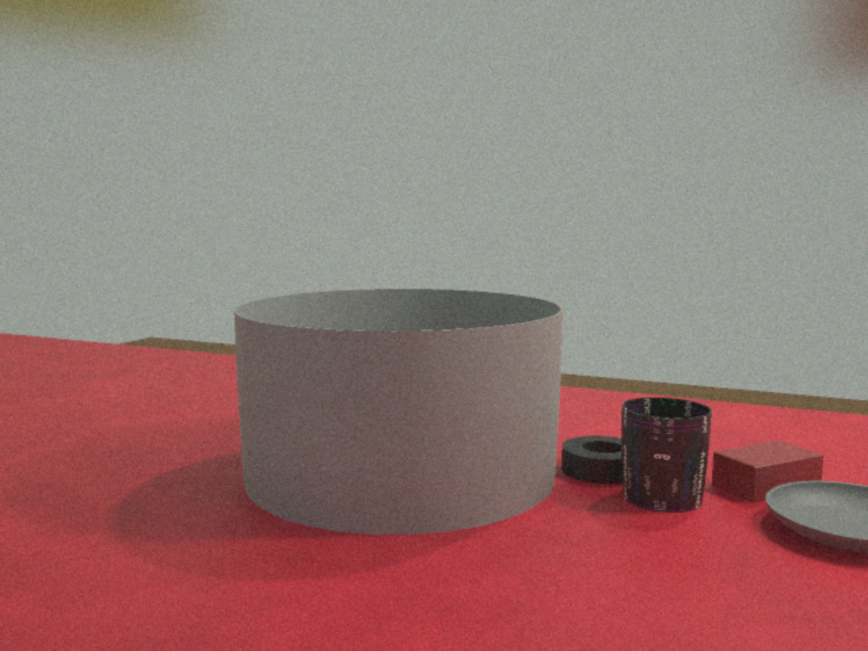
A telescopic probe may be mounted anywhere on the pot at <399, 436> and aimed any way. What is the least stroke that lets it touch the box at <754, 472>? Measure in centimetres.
11.3 centimeters
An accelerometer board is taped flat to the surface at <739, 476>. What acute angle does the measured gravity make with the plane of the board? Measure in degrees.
0 deg
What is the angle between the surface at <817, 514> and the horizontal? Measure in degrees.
0 deg
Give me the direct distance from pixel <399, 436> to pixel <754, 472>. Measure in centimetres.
25.2 centimeters
